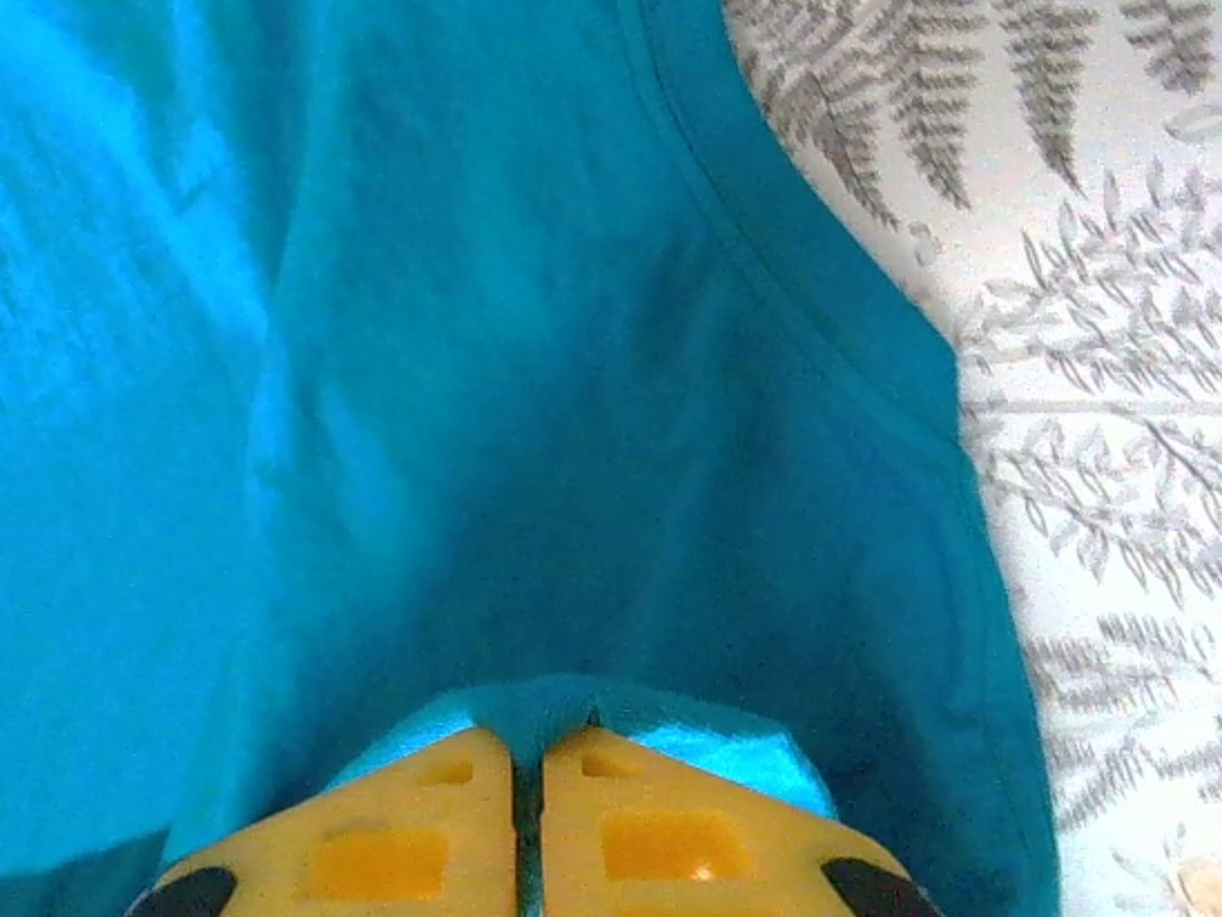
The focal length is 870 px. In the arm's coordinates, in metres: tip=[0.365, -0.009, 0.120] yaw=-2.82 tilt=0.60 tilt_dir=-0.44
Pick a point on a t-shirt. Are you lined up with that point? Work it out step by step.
T-shirt: pixel (337, 320)
Going straight down, the gripper lands at: (733, 584)
Offset right in the image ≈ -0.090 m
Offset up in the image ≈ 0.059 m
Image right, in the arm's axes = (cos(yaw), sin(yaw)) = (cos(-2.82), sin(-2.82)) = (-0.949, -0.316)
Image up, in the arm's axes = (-sin(yaw), cos(yaw)) = (0.316, -0.949)
Move = offset right * image right + offset up * image up = -0.090 * (-0.949, -0.316) + 0.059 * (0.316, -0.949) = (0.104, -0.028) m
Target = tip + move = (0.365, -0.009) + (0.104, -0.028) = (0.469, -0.037) m
Length of the move = sqrt(0.104^2 + (-0.028)^2) = 0.108 m
Lined up (within 0.02 m)? 0.108 >= 0.02, so no
